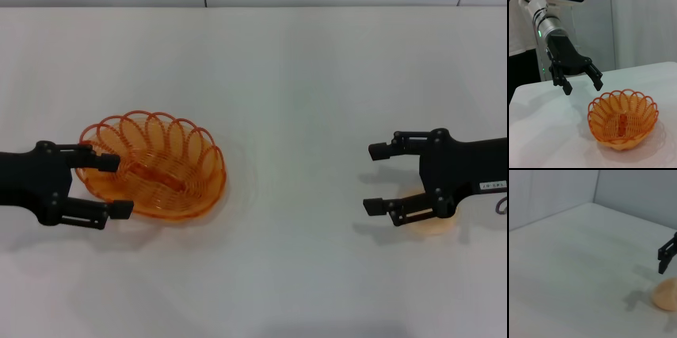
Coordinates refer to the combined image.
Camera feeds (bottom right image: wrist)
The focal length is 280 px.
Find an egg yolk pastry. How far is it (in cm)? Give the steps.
Position in the image: (668, 294)
Endpoints: (665, 310), (672, 278)
Size in the image = sqrt((672 - 665)^2 + (310 - 278)^2) = 33 px
Physical size: about 5.5 cm
Distance = focal length * physical size / size in the image = 280 * 5.5 / 33 = 46.7 cm
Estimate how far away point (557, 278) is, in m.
0.46
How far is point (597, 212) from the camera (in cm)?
81.2
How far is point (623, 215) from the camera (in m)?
0.84
